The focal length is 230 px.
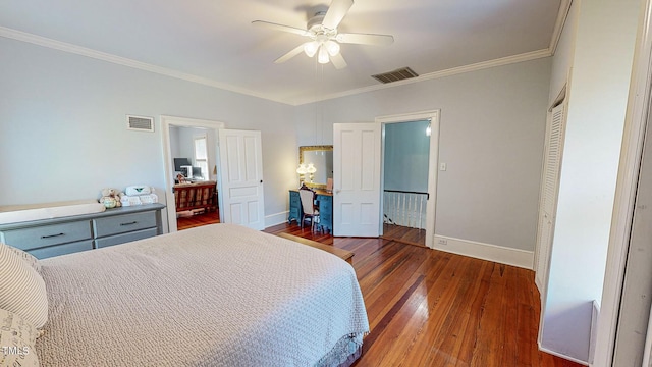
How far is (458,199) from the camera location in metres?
3.23

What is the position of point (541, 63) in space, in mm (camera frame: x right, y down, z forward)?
(2398, -1332, 2586)

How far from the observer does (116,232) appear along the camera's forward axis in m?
2.49

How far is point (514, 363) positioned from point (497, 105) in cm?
267

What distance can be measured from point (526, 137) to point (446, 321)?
7.52ft

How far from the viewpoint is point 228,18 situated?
1979 millimetres

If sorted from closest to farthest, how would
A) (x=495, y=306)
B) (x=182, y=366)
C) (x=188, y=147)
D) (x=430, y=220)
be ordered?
(x=182, y=366)
(x=495, y=306)
(x=430, y=220)
(x=188, y=147)

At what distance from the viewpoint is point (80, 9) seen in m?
1.84

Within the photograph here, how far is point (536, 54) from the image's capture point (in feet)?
8.45

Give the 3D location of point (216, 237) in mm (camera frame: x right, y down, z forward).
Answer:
(-902, 441, 1914)

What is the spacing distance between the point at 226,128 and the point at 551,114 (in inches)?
166

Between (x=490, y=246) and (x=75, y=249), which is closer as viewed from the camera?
(x=75, y=249)

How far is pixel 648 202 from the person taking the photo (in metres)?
0.54

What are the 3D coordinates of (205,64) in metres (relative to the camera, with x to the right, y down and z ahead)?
(-1.53, -1.50, 2.94)

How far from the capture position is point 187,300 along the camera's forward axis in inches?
41.6

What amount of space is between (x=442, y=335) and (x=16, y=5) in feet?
13.7

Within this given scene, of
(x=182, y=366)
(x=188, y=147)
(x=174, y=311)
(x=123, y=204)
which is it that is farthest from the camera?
(x=188, y=147)

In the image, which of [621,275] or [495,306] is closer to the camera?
[621,275]

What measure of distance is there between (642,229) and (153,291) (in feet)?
5.70

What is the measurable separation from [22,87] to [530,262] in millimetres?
5733

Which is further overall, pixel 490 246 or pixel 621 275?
pixel 490 246

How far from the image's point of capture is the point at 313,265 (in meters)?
1.39

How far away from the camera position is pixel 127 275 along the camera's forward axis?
1.27 m
